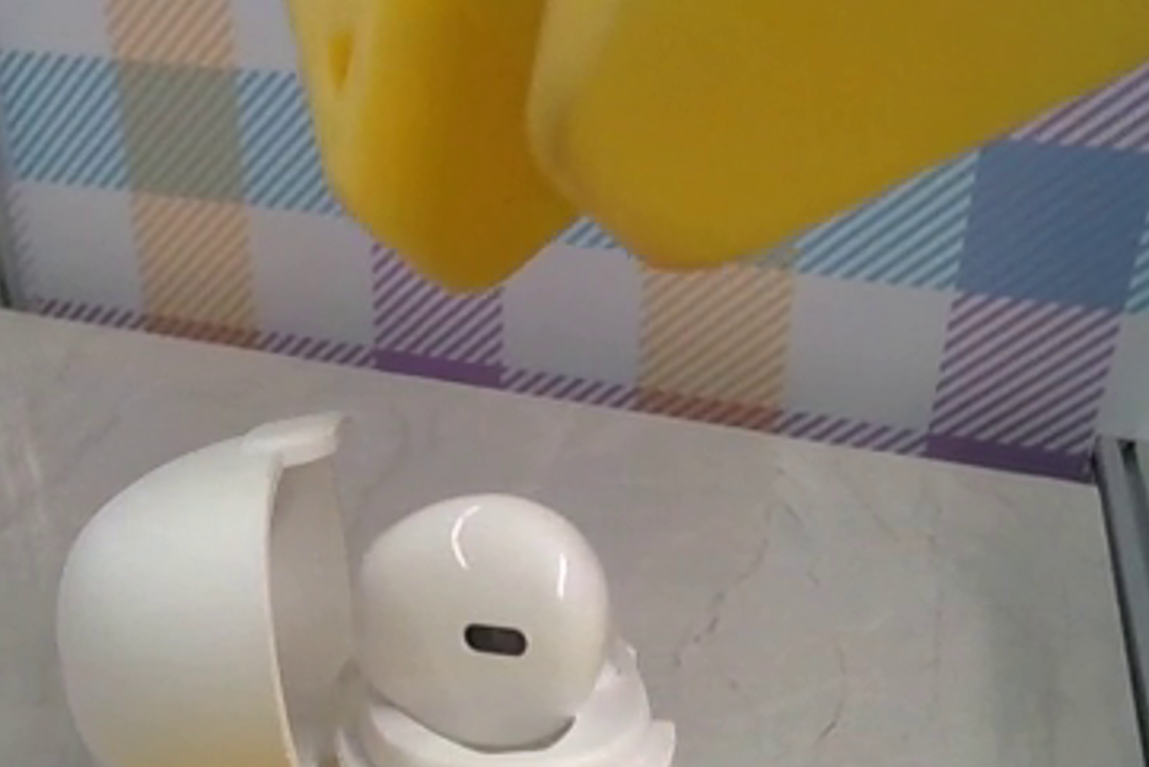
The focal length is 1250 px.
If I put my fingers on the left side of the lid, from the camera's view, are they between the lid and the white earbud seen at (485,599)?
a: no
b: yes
a
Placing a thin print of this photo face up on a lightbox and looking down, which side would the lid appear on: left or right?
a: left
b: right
a
